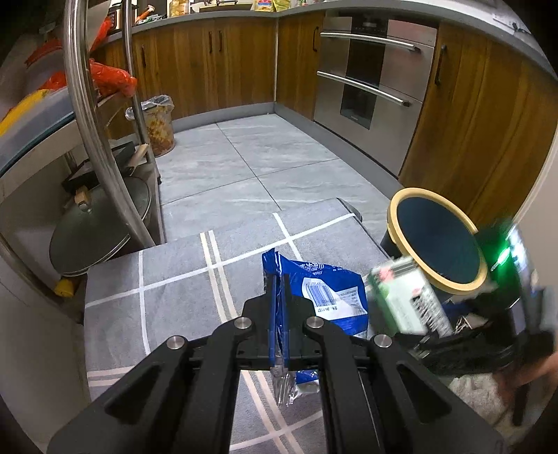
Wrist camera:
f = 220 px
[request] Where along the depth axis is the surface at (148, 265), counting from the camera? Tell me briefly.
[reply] About 297mm.
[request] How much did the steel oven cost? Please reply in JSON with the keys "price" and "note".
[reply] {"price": null, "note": "The photo doesn't show what the oven cost, so I can't tell."}
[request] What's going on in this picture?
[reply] A dark gripper reaches toward a blue-and-white packet over a grey surface marked with pale lines, in a kitchen with wooden cabinets and a steel oven, while a blurry gripper holds a box on the right.
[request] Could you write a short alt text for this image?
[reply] A robotic gripper reaching for a packet in a kitchen.
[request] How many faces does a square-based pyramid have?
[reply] Five faces
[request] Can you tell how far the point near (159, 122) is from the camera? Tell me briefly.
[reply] 879mm, roughly.
